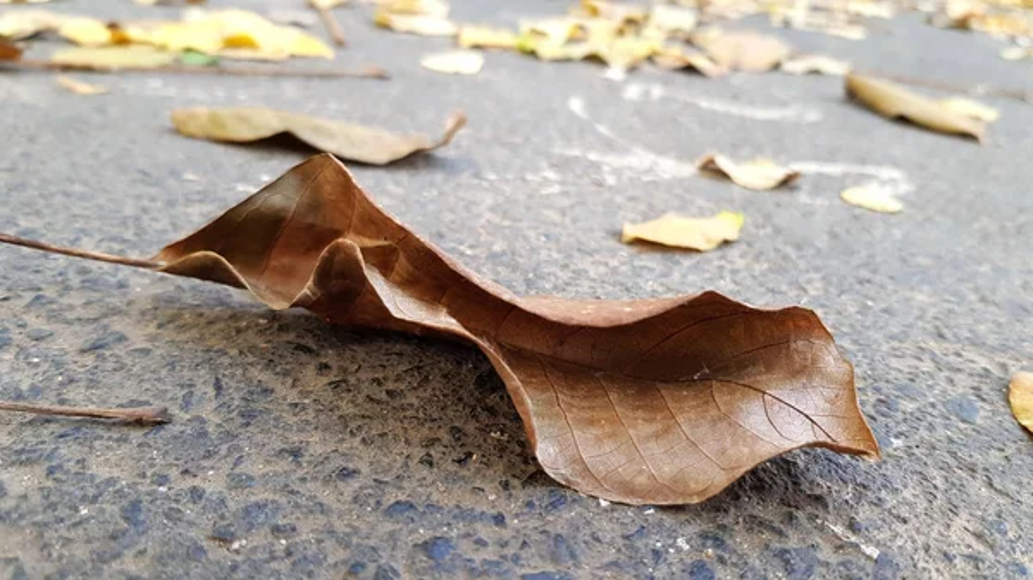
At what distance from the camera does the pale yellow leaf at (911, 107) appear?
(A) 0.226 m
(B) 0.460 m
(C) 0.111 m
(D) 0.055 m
B
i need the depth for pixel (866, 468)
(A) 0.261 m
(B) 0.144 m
A
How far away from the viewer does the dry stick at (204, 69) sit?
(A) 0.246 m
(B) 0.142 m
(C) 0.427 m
C
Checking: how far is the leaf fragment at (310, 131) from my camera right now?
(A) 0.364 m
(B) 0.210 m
A
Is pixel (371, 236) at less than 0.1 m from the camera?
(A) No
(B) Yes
A
